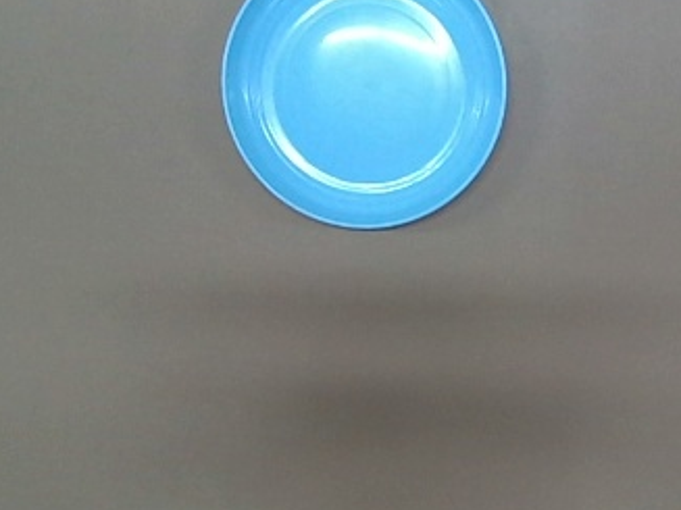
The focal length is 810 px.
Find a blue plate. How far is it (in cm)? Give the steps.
Position in the image: (365, 71)
Edges: (223, 84), (505, 84)
Size in pixels = 505 − 223 = 282 px
Actual size ≈ 19.5 cm
Depth = focal length × actual size ÷ size in pixels = 810 × 19.5 ÷ 282 = 56.0 cm
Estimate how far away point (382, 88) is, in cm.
57.5
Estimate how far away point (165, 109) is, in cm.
57.8
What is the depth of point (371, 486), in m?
0.631
